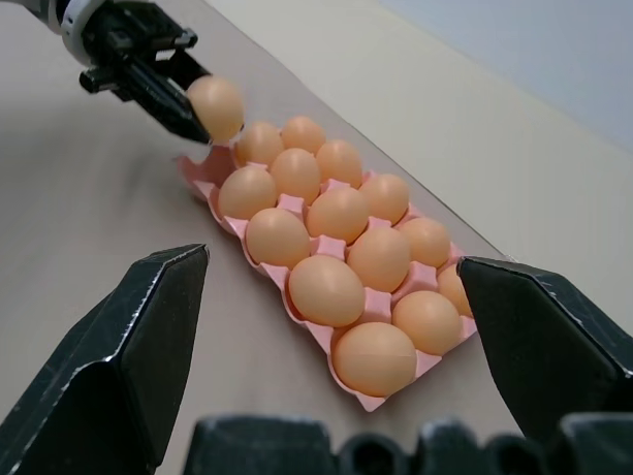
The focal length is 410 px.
Question: Which one is farther, camera-wise: the spot at x=100, y=185 or the spot at x=219, y=98?
Answer: The spot at x=100, y=185

Question: Where along the depth axis is the spot at x=367, y=276, counting from the camera?
Answer: ~10.0 in

Question: Depth estimate for the spot at x=390, y=422, please.
Answer: ~8.9 in

Question: What depth does the camera see the spot at x=145, y=442 at?
Answer: ~2.5 in

Question: Which is the closer of the two, the spot at x=512, y=363 or the spot at x=336, y=278?
Answer: The spot at x=512, y=363

Question: How far does the spot at x=219, y=98 sit from the spot at x=390, y=422?
Answer: ~8.7 in

